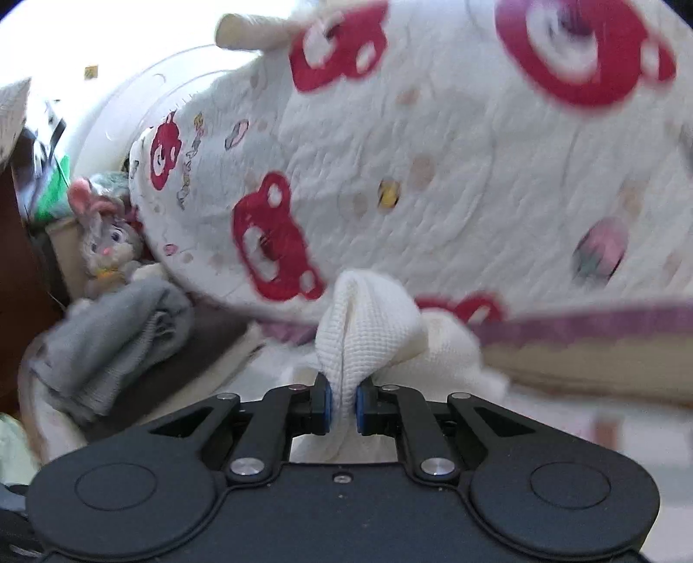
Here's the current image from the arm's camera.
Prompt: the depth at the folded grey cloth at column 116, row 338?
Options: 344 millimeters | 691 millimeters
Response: 344 millimeters

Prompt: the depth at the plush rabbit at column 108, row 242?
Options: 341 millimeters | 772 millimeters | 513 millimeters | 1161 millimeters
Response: 772 millimeters

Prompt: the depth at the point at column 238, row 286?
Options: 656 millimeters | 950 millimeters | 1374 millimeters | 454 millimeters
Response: 656 millimeters

